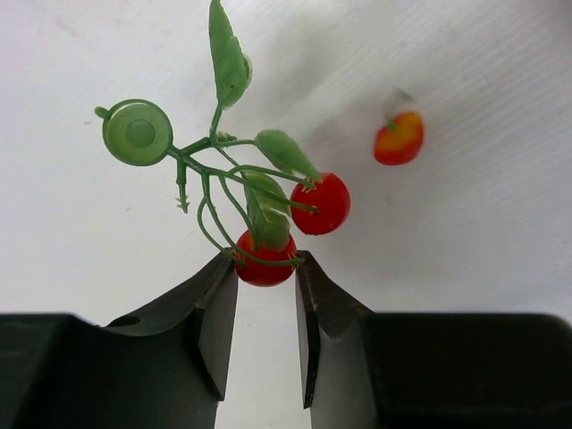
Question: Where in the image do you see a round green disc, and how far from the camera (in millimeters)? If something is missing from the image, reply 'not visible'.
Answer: (137,132), 114 mm

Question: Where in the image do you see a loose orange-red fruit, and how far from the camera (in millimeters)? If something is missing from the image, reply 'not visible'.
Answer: (399,138), 168 mm

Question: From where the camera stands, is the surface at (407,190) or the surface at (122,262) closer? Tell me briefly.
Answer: Should be the surface at (407,190).

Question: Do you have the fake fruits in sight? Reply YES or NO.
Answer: YES.

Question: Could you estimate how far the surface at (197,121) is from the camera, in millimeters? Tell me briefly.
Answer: About 194 mm.

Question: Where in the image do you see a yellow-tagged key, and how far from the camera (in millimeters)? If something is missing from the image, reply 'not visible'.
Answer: not visible

